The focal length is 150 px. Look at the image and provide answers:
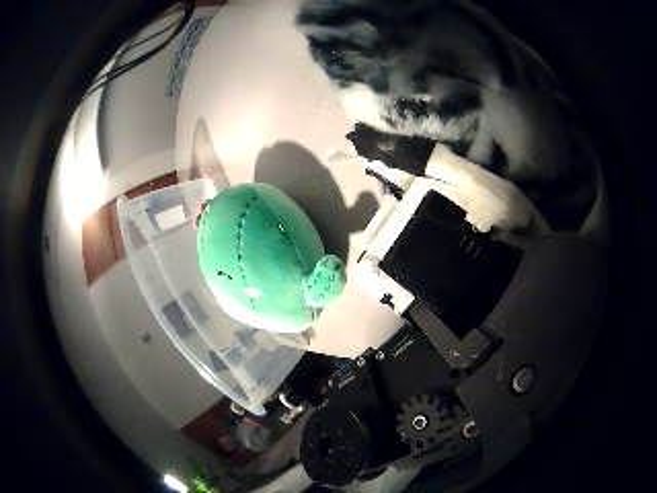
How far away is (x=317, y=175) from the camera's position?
116mm

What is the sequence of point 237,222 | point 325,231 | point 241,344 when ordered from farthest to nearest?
point 241,344 > point 325,231 > point 237,222

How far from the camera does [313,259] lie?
0.316ft

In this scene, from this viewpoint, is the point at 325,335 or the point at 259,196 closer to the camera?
the point at 259,196

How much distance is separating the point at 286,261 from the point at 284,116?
120 mm

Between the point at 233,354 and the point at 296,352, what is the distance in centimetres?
13.3

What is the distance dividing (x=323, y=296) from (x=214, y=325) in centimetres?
21.2

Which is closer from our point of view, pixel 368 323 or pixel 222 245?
pixel 222 245

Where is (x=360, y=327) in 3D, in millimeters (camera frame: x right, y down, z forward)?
(42, 103, 172)

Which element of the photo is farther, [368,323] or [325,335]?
[325,335]

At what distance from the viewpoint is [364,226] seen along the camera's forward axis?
113 mm

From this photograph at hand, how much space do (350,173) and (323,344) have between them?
28.8 cm

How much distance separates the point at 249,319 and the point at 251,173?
0.506ft

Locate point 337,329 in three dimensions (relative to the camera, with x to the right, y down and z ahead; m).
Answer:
(0.017, 0.124, 0.204)

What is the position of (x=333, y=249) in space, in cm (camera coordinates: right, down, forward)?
(0.7, 0.6, 14.0)

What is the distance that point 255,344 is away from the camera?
21.8 centimetres

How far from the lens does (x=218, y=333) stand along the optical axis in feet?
0.59

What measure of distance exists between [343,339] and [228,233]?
0.21 meters

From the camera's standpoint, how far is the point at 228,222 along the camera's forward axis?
0.270ft

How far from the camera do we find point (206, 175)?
0.25m

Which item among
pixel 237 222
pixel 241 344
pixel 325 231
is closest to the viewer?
pixel 237 222

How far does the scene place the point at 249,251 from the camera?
8.1 cm

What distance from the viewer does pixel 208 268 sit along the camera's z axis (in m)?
0.09
